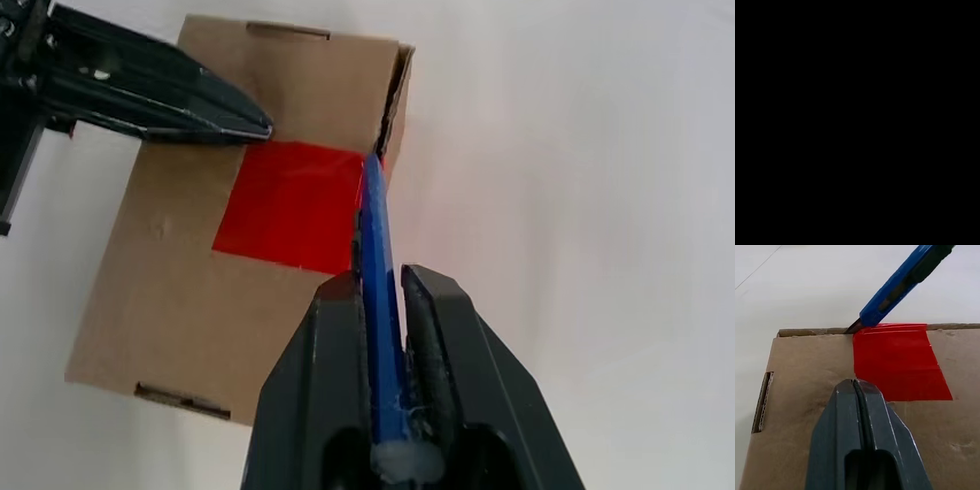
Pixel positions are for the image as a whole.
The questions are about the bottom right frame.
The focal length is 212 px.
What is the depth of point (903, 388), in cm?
10.8
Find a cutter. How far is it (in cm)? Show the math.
Pixel: (898, 287)
Edges: (888, 279), (906, 295)
Size in pixels = sqrt((906 - 888)^2 + (295 - 279)^2) = 24 px
Actual size: about 1.3 cm
Distance from the camera = focal length * actual size / size in pixels = 212 * 1.3 / 24 = 11.5 cm
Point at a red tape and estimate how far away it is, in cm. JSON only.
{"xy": [898, 364], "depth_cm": 11.7}
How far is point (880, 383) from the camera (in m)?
0.110
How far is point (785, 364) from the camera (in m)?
0.115
